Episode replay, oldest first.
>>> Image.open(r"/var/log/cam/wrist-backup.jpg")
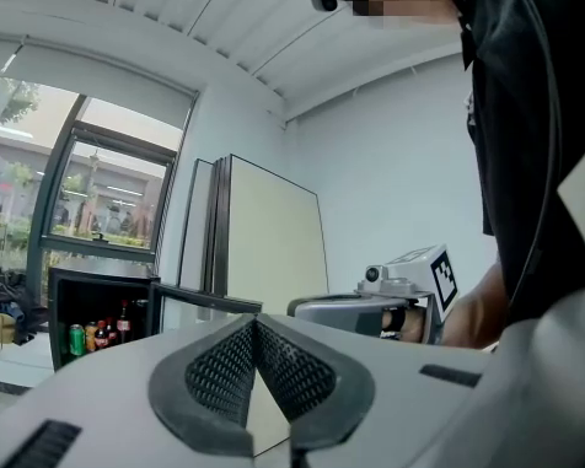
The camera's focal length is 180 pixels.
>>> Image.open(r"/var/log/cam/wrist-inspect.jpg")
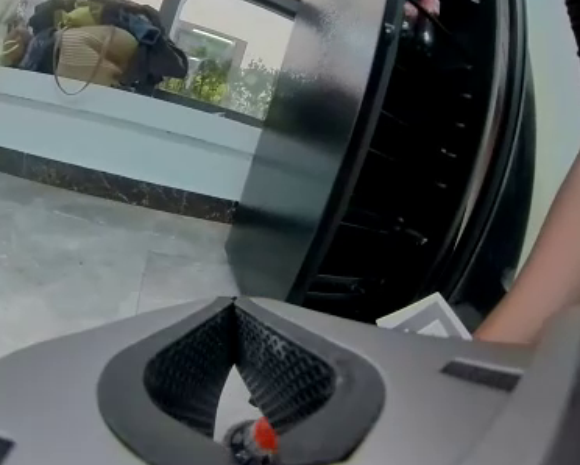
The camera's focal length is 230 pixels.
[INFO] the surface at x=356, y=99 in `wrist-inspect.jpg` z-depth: 0.28 meters.
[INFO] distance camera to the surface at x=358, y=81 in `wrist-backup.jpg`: 1.33 meters.
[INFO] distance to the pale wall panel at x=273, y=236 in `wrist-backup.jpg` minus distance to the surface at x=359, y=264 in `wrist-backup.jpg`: -0.21 meters.
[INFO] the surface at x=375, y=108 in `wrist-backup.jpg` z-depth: 1.35 meters.
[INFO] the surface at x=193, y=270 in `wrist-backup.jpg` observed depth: 1.01 meters.
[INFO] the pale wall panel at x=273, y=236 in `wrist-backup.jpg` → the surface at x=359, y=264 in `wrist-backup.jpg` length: 0.66 meters.
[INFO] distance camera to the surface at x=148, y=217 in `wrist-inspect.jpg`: 0.69 meters.
